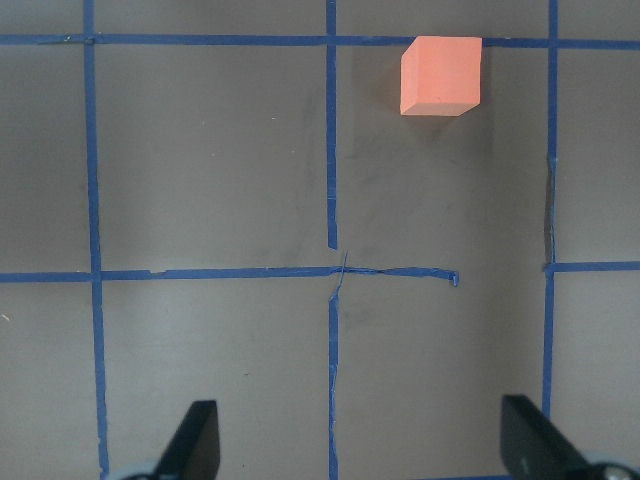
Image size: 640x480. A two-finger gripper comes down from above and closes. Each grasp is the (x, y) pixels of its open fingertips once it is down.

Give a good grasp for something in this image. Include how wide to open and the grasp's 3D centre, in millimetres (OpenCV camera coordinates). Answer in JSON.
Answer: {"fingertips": [[427, 124], [433, 34]], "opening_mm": 87, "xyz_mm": [107, -159, 456]}

